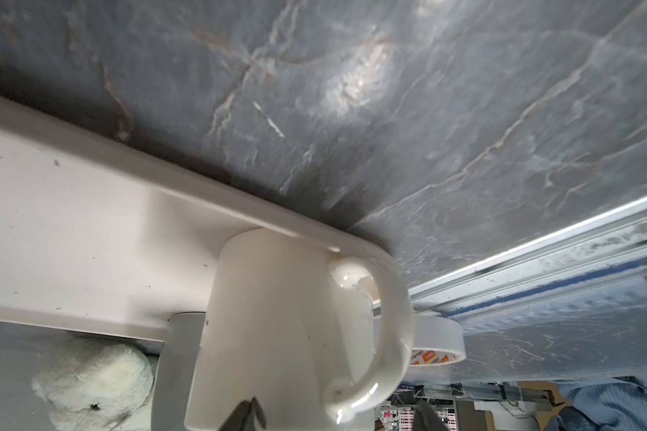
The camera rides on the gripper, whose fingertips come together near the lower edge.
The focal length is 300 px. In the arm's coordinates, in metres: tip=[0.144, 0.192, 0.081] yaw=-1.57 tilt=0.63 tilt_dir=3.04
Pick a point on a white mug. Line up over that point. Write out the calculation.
White mug: at (286, 335)
Spot straight below the gripper: (343, 208)
Offset right in the image: about -0.019 m
Offset up in the image: about -0.009 m
Image right, in the arm's axes = (cos(yaw), sin(yaw)) = (cos(-1.57), sin(-1.57)) = (0.001, -1.000)
Image up, in the arm's axes = (-sin(yaw), cos(yaw)) = (1.000, 0.001)
Move = offset right * image right + offset up * image up = -0.019 * (0.001, -1.000) + (-0.009) * (1.000, 0.001) = (-0.009, 0.019) m
New position = tip + move = (0.144, 0.192) + (-0.009, 0.019) = (0.135, 0.211) m
Length of the move = sqrt((-0.009)^2 + 0.019^2) = 0.021 m
Already lined up (within 0.02 m)? 0.021 >= 0.02, so no
